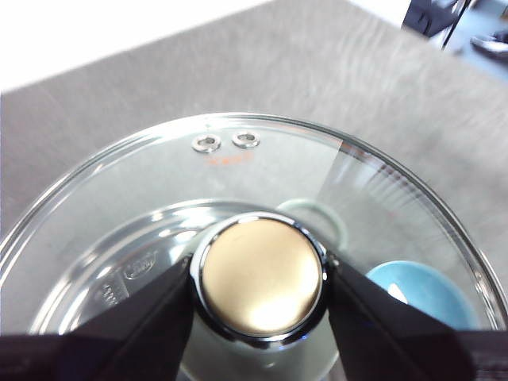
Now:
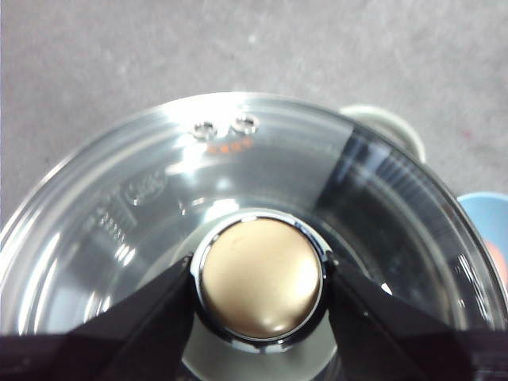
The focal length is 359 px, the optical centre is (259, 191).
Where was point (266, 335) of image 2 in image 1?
moved
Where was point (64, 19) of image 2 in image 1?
[66, 125]
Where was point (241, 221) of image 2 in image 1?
moved
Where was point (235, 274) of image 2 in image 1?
moved
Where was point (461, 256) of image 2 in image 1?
hidden
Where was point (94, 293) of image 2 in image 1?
hidden
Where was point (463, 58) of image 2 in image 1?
[387, 153]
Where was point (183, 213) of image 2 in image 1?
hidden
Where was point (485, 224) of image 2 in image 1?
[406, 285]
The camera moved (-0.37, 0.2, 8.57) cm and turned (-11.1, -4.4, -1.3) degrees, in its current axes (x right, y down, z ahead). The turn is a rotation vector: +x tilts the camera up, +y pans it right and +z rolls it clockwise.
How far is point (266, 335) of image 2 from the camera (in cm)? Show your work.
Same point in image 1: it moved, so can't triangulate
Depth by eye ≈ 9.5 cm
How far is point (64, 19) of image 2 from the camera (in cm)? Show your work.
Same point in image 1: (66, 125)
Lens distortion: small
Without the rotation = (66, 125) rotated by (11.1, 4.4, 1.3) degrees = (93, 49)
Shift in y = 49 − 19 = 30 px
Pixels from centre = 49 − 191 = -142 px
Depth = (focal length × move down − pixels from centre × move ahead) / shift = (359 × 0.2 − (-142) × 8.57) / 30 = (71.8 − (-1216.94)) / 30 = 1288.74 / 30 = 43.0 cm
